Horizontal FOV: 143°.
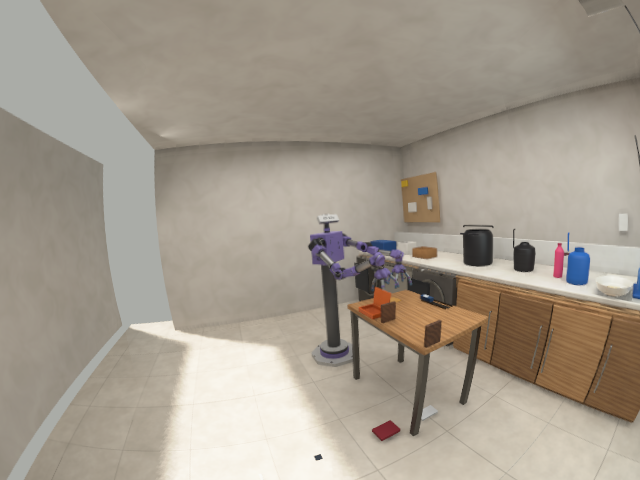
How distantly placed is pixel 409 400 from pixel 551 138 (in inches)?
129.75

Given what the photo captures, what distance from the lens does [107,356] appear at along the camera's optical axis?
2443 mm

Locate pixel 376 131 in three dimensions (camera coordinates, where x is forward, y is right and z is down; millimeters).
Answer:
(3821, 910, -1747)

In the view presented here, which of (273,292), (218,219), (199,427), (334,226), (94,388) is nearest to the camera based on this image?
(199,427)

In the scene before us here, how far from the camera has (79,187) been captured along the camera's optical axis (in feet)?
8.337

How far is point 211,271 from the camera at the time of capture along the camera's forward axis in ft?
12.243

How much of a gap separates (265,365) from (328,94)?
3051mm

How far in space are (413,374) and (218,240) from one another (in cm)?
322.0

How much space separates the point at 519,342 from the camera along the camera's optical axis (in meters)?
1.673

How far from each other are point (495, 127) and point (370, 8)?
2.711m

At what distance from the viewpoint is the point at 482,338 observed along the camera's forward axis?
6.847 feet

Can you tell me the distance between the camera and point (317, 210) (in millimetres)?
4300

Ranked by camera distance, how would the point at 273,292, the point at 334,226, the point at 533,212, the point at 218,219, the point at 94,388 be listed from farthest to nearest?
the point at 334,226 → the point at 273,292 → the point at 218,219 → the point at 533,212 → the point at 94,388

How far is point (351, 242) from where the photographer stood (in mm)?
2685

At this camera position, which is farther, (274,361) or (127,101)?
(274,361)

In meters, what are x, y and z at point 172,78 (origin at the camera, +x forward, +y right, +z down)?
(1.627, -1.252, -1.370)

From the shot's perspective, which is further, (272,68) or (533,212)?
(533,212)

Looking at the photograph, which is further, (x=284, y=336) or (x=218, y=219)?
(x=218, y=219)

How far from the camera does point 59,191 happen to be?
6.633 feet

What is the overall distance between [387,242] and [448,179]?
149.7 centimetres

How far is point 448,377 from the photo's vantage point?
200.0 centimetres

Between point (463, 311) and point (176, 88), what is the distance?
3.082 m

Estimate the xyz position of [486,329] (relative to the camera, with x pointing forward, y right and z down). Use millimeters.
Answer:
(2046, 1630, 876)
